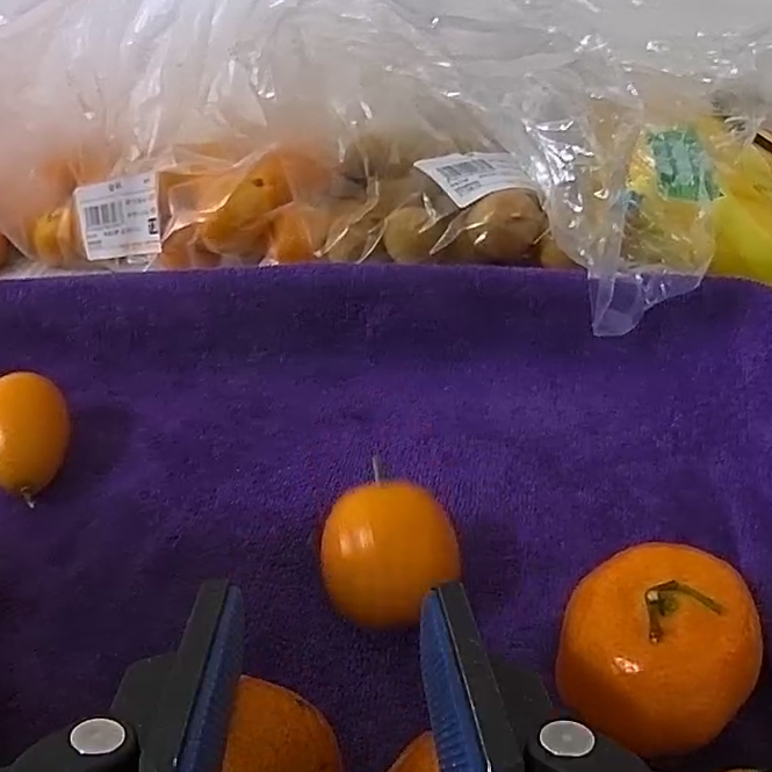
Splitting the photo down the middle, which half would be safe to throw away if the part of the purple towel seen at (552, 398) is needed, left or right?
Answer: left
If this photo were printed on thin paper and viewed from the front, which side would the purple towel seen at (552, 398) be on, left or right?
Answer: right
